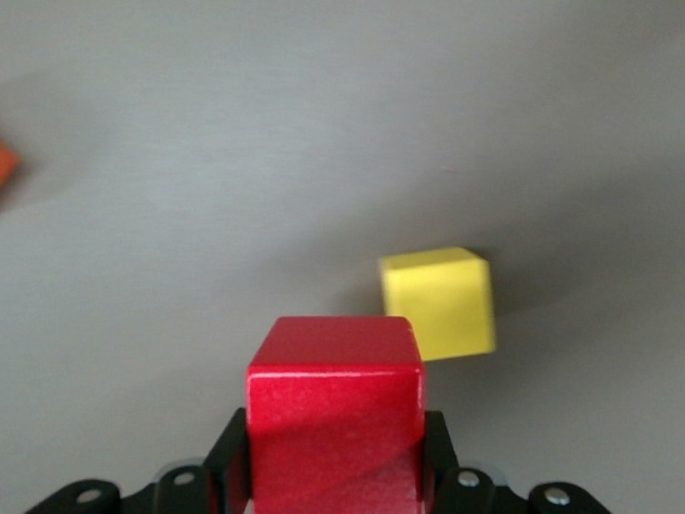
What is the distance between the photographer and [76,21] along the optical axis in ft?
0.89

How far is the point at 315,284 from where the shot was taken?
0.957ft

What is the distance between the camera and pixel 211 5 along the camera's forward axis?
0.27 meters

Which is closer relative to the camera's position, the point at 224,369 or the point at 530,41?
the point at 530,41

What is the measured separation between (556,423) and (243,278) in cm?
21.9

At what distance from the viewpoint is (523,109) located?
0.28m

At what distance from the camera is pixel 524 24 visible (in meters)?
0.27

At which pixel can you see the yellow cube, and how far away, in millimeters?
(438, 302), 249 millimeters

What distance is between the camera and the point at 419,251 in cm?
28.8

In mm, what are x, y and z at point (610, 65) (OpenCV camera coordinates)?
(156, -111, 271)

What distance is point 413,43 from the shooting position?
0.27 metres

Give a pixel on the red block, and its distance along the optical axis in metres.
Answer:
(335, 419), 0.140 metres

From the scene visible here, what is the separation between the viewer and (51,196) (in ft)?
0.93

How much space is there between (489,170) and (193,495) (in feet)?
0.77

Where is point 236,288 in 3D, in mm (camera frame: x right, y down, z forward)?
(-62, 19, 292)

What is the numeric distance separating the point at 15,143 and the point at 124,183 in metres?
0.06

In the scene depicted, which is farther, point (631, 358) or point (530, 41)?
point (631, 358)

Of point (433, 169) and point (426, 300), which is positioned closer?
point (426, 300)

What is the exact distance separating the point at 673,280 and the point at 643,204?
0.05m
